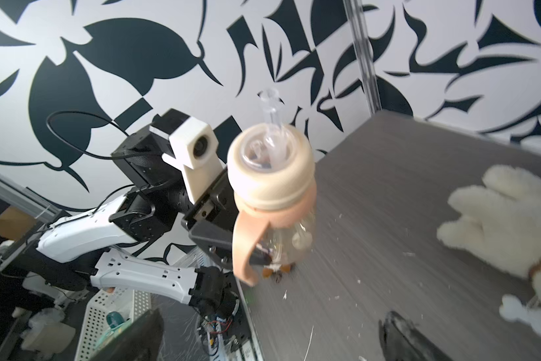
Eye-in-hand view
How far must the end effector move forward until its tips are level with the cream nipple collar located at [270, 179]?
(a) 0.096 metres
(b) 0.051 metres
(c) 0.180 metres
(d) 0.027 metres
b
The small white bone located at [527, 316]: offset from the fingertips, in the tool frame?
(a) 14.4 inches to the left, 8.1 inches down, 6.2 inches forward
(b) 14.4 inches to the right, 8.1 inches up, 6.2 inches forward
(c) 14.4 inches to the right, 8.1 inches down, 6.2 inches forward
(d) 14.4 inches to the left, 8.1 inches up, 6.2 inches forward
c
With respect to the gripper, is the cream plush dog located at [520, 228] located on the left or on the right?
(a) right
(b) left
a
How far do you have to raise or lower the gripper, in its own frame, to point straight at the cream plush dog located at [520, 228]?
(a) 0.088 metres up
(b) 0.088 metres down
b
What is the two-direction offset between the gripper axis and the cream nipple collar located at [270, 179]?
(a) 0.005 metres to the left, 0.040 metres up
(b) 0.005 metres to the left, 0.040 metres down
a
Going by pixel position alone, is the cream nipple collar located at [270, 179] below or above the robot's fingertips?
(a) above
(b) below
a
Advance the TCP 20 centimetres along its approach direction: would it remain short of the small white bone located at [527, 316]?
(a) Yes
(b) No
b
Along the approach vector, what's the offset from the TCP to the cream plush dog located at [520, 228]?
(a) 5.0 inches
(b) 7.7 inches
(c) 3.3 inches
b
